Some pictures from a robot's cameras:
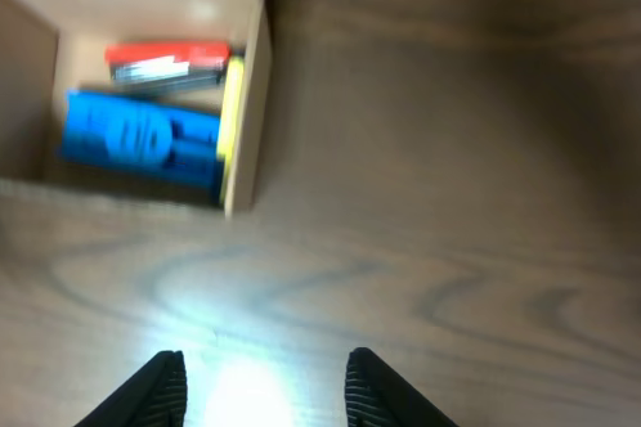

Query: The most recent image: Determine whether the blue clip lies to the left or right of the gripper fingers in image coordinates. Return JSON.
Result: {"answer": "left"}
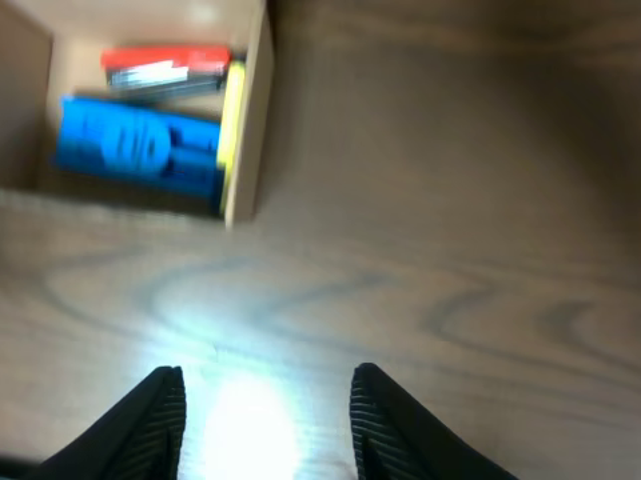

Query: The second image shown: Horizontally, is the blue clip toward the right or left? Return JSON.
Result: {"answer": "left"}
